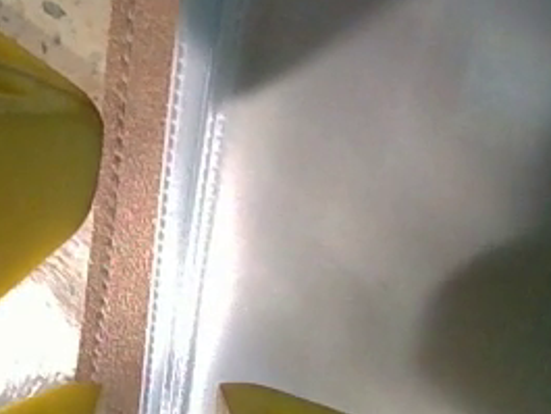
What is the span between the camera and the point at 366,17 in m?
0.080

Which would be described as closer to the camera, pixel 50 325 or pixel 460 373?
pixel 460 373

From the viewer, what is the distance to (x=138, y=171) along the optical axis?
0.114 meters

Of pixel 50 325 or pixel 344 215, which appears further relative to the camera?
pixel 50 325

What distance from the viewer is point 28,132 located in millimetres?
80

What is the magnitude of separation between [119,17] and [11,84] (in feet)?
0.089

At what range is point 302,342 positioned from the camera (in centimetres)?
10.3

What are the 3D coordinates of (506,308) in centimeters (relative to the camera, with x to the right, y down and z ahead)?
(2.2, 1.0, 8.5)

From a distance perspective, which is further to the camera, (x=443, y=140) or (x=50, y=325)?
(x=50, y=325)

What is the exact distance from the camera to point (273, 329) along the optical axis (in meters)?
0.105

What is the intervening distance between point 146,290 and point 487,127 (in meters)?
0.063

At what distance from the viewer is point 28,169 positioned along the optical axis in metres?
0.082

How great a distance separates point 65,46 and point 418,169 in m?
0.060

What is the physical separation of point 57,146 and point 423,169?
0.038 meters

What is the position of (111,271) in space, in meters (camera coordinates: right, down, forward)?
(-0.026, 0.010, 0.129)

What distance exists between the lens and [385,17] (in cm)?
7.8

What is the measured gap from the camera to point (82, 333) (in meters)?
0.142

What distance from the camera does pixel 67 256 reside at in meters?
0.139

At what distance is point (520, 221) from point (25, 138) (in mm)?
48

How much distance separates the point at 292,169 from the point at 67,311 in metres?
0.069

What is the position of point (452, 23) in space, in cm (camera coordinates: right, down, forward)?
(1.6, -1.7, 7.5)
